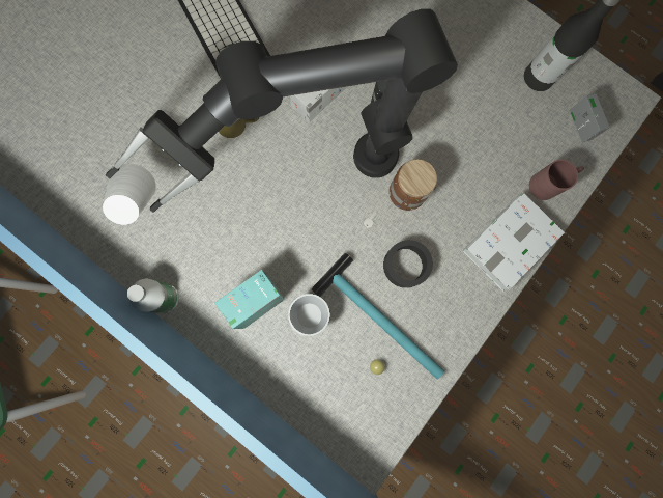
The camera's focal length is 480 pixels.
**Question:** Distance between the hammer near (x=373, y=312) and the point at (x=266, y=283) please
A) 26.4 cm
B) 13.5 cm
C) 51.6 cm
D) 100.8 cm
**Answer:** A

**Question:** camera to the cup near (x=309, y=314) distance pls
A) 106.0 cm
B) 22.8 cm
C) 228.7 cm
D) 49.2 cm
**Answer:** A

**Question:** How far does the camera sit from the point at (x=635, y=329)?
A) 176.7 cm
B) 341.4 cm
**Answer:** A

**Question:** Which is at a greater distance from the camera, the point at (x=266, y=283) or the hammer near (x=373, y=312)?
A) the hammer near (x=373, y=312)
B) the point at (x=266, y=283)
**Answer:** A

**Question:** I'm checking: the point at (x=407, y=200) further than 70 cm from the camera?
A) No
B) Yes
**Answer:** B

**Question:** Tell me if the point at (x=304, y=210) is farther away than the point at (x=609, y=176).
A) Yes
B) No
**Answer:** B

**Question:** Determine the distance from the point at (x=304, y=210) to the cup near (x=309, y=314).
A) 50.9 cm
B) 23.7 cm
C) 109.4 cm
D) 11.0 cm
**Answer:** B

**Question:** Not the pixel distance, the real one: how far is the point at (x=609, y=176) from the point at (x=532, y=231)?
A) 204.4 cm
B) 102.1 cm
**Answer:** B

